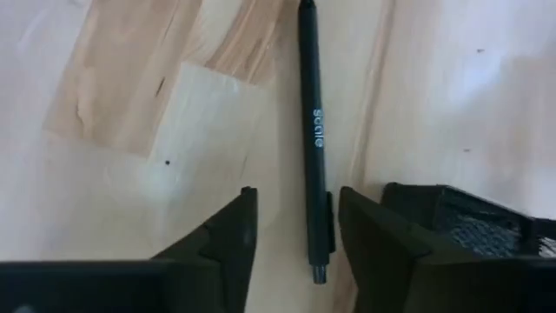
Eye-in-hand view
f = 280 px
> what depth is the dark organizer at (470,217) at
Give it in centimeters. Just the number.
12.8
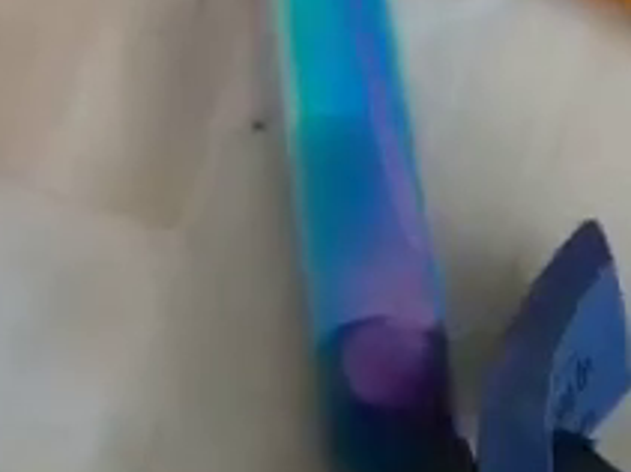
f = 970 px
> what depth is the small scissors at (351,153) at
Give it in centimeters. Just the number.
11.3
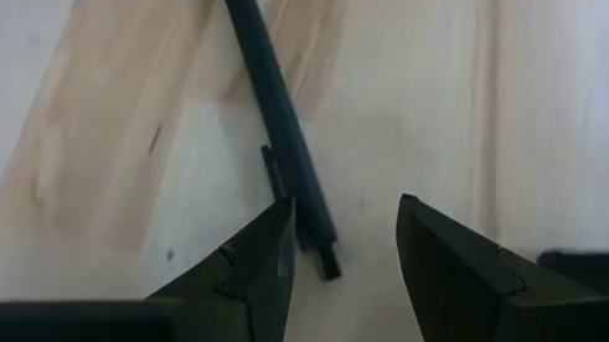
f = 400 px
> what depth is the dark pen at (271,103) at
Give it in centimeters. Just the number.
12.6
